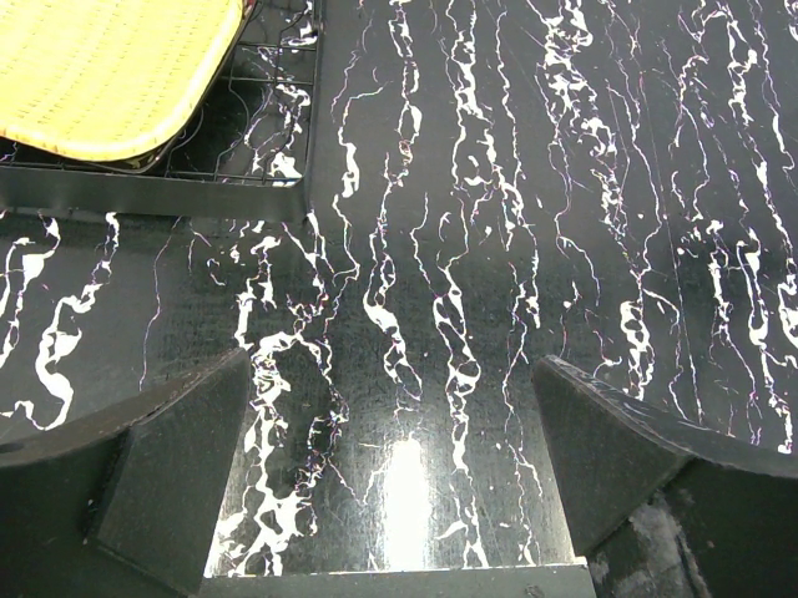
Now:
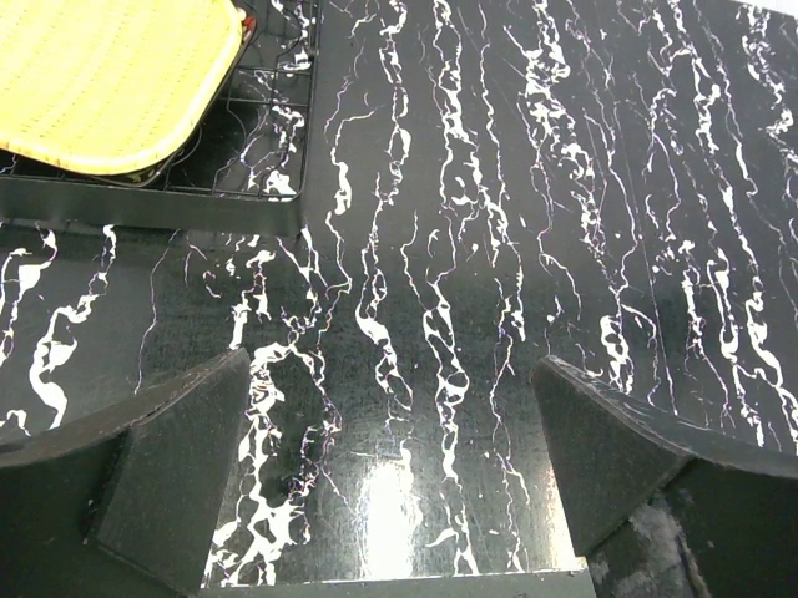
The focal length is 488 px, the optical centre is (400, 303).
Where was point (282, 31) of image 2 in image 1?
[287, 4]
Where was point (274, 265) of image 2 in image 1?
[280, 252]
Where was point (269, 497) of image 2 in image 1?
[276, 488]
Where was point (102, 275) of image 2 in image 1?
[106, 264]
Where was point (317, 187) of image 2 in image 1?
[323, 169]
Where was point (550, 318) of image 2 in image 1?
[567, 304]
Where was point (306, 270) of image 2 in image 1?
[312, 257]
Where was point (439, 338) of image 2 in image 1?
[450, 325]
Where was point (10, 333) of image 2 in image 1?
[16, 323]
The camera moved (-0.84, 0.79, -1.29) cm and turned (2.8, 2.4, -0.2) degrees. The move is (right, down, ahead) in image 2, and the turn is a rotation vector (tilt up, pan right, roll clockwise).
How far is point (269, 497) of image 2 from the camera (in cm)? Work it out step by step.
Same point in image 1: (276, 488)
Lens distortion: small
Without the rotation = (276, 488) rotated by (-2.8, -2.4, 0.2) degrees = (251, 518)
Shift in y = 518 − 497 = 21 px
Pixels from centre = 518 − 303 = 215 px
Depth = (focal length × move down − pixels from centre × move ahead) ÷ shift = (488 × 0.79 − 215 × (-1.29)) ÷ 21 = (385.52 − (-277.35)) ÷ 21 = 662.87 ÷ 21 = 31.6 cm
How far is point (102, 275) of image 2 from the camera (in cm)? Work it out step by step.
Same point in image 1: (106, 264)
Lens distortion: small
Without the rotation = (106, 264) rotated by (-2.8, -2.4, 0.2) degrees = (78, 286)
Shift in x = 78 − 102 = -24 px
Pixels from centre = 78 − 400 = -322 px
Depth = (focal length × move right − pixels from centre × move ahead) ÷ shift = (488 × (-0.84) − (-322) × (-1.29)) ÷ (-24) = (-409.92 − 415.38) ÷ (-24) = -825.3 ÷ (-24) = 34.4 cm
